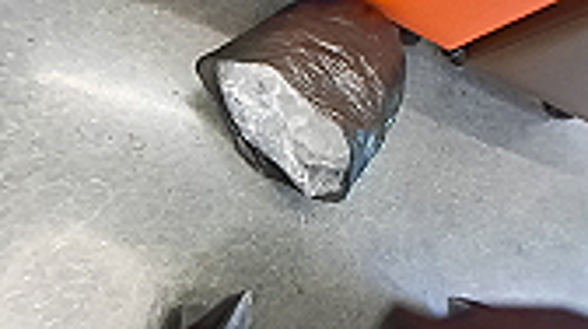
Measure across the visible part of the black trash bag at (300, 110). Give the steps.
Physical size ≈ 32.3 cm
Edges: (238, 148), (399, 50)
Size in pixels = √((399 - 238)² + (148 - 50)²) = 188 px
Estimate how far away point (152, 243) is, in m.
0.524
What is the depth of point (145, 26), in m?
0.544
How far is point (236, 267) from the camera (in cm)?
56.9
